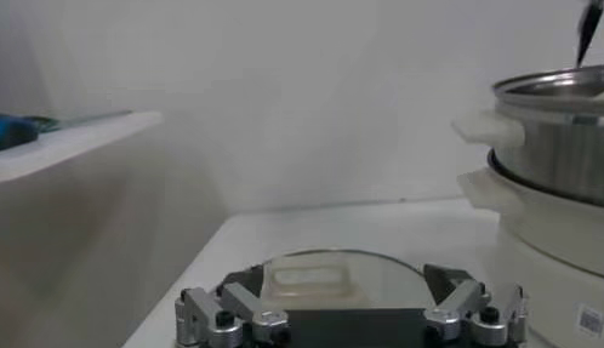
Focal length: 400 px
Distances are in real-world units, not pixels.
* **spatial distance pixel <391, 190> to pixel <360, 232>:** 13.5 cm
* **distance pixel <12, 20> to pixel <149, 27>:** 24.9 cm
* **measured depth of pixel <12, 20>:** 71.8 cm
